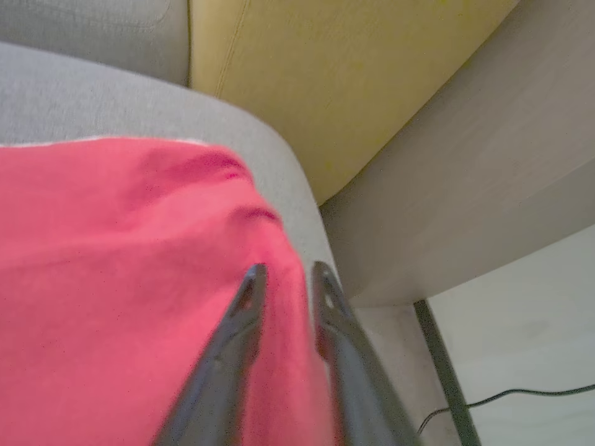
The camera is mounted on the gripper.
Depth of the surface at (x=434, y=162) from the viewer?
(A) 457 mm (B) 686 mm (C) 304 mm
A
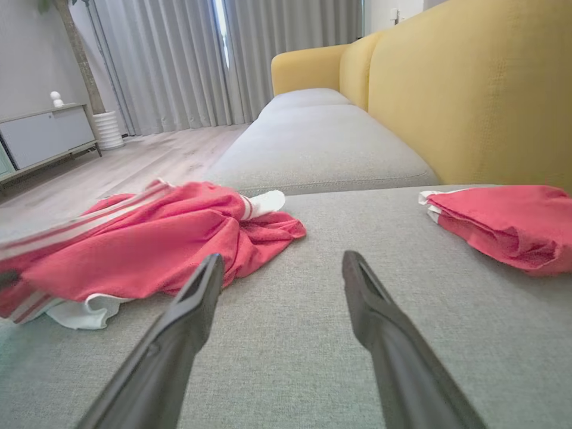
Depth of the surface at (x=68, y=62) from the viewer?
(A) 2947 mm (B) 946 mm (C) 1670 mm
A
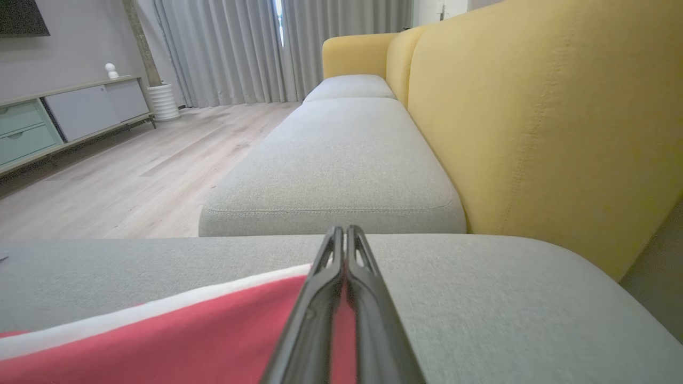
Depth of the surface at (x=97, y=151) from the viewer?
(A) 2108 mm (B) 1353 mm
A
